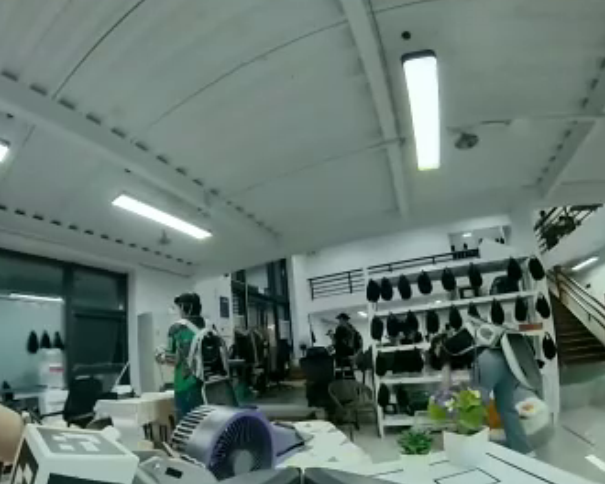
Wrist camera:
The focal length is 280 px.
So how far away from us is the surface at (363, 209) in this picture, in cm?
380.3 centimetres
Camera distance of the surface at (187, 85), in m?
1.880 metres
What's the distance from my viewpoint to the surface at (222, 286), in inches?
209.4 inches
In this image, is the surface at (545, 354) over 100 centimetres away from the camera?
Yes
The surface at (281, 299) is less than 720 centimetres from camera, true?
Yes
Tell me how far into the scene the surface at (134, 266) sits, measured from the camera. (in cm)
389.8 centimetres
